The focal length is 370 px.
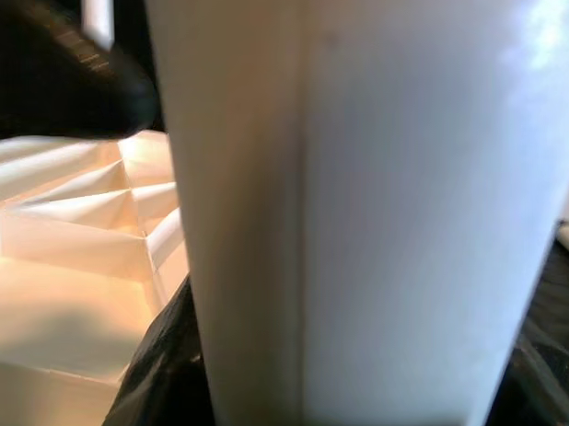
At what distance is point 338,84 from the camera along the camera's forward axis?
0.138 ft

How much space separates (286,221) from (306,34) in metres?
0.022

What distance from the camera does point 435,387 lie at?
0.053 metres

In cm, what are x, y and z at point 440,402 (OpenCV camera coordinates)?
(2.3, 2.8, 5.4)

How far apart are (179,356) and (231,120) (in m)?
0.038

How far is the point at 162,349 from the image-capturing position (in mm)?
61

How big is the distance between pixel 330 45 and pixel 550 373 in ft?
0.190

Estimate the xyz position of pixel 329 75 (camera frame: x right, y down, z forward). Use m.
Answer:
(0.005, -0.016, 0.042)

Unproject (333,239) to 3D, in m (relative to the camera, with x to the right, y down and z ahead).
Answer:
(0.006, 0.003, 0.048)

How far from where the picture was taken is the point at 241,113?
47mm

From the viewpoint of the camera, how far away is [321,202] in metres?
0.047

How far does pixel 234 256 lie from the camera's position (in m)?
0.054

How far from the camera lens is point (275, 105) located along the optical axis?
4.5 centimetres

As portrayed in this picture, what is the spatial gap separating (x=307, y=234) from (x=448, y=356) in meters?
0.027

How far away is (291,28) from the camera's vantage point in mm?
42

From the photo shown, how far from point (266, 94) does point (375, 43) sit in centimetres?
1.4

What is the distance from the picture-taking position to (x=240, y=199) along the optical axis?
2.00 inches
